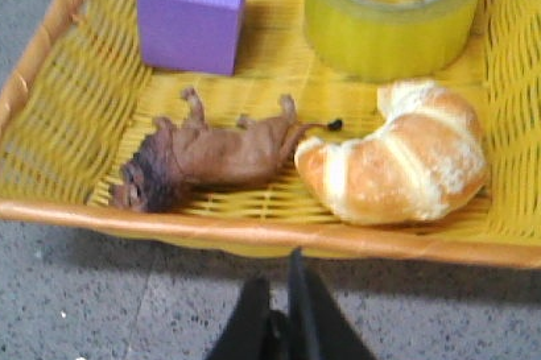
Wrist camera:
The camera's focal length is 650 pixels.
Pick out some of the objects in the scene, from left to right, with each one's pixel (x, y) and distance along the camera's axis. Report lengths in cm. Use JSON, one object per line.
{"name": "brown lion figurine", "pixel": [172, 160], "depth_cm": 33.0}
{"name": "croissant", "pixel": [426, 161], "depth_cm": 30.4}

